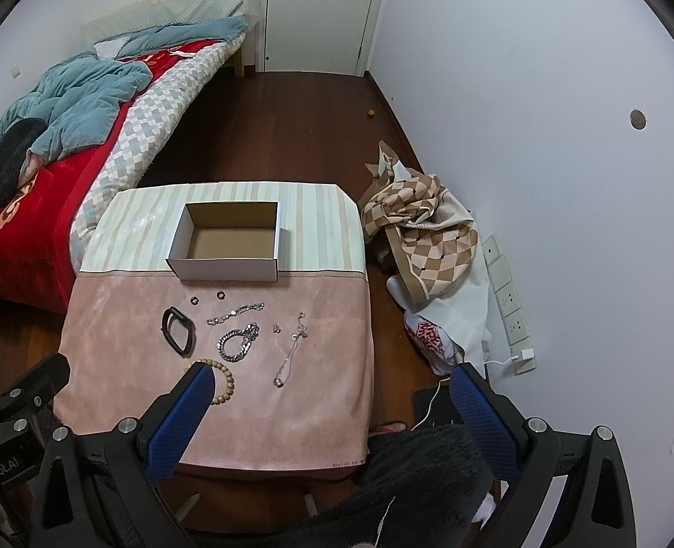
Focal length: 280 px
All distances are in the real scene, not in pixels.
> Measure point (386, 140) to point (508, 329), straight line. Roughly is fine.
Around 1218 mm
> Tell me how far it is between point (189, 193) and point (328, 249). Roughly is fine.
Around 326 mm
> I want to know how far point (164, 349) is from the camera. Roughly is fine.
Around 364 mm
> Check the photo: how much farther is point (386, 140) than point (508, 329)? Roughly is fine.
Around 760 mm
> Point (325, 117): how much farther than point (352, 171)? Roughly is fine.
Around 230 mm
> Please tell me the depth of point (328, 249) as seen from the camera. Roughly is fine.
Around 499 mm
